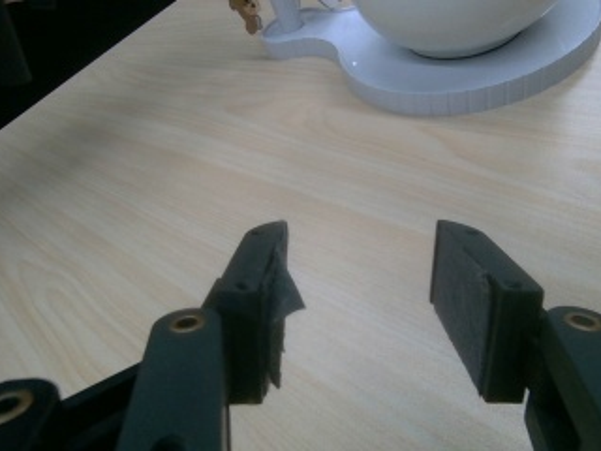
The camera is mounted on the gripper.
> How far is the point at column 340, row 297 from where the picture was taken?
0.185 m, roughly.
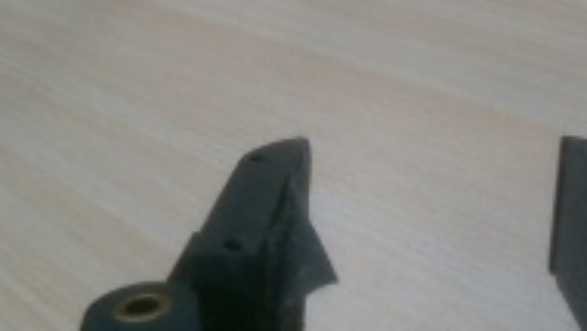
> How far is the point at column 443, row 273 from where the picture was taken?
0.163 m, roughly.
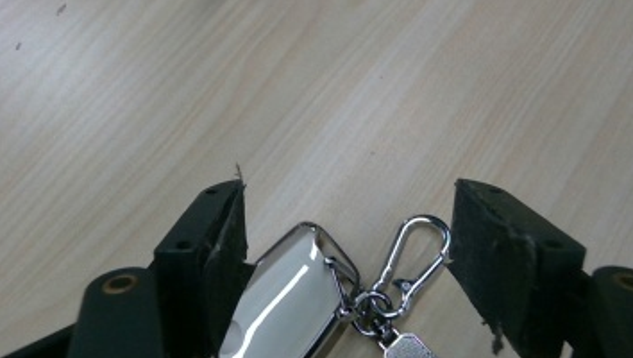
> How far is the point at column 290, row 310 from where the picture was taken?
0.144 m, roughly.
